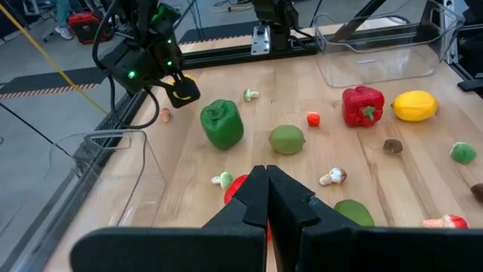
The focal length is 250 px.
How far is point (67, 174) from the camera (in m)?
0.43
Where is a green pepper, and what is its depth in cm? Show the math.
Position in the image: (222, 124)
Edge pixels: (212, 103), (233, 144)
Size in pixels = sqrt((233 - 212)^2 + (144 - 103)^2) = 46 px
Real size ≈ 8.5 cm
Depth = focal length * real size / size in pixels = 250 * 8.5 / 46 = 46.2 cm
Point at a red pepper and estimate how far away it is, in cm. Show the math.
Position in the image: (363, 99)
Edge pixels: (363, 86), (363, 125)
Size in pixels = 125 - 86 = 39 px
Real size ≈ 7.0 cm
Depth = focal length * real size / size in pixels = 250 * 7.0 / 39 = 44.9 cm
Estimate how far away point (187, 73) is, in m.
0.71
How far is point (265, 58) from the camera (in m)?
0.69
